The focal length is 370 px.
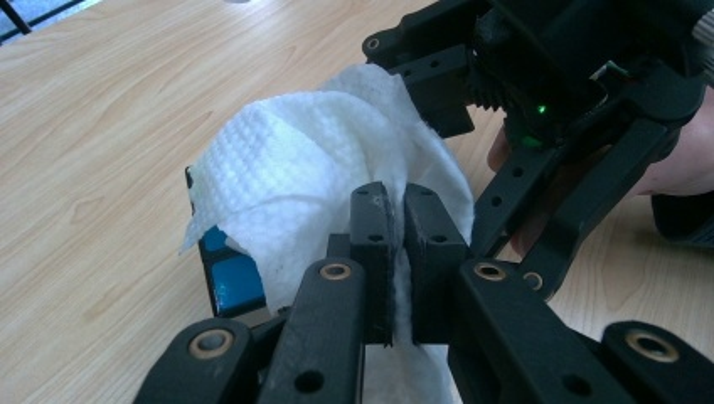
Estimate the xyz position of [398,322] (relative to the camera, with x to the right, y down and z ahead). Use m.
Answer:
(0.009, 0.028, 0.084)

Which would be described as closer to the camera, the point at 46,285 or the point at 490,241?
the point at 490,241

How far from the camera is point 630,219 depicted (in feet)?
0.762

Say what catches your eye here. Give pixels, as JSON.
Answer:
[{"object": "white wipe", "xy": [295, 184]}]

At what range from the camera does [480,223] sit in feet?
0.353

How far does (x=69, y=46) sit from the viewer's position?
11.81 inches

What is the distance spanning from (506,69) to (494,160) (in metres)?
0.067

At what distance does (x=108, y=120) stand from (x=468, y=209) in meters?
0.266

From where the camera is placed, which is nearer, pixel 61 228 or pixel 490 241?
pixel 490 241

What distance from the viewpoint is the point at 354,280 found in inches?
2.70

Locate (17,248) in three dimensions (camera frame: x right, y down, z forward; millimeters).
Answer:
(-188, 25, 201)

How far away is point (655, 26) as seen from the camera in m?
0.081

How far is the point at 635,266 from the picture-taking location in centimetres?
21.4

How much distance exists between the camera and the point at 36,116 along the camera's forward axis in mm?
255

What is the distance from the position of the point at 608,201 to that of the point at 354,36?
284mm

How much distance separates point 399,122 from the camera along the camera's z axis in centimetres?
10.7

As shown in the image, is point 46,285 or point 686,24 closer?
point 686,24

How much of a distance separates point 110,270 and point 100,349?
1.64 inches
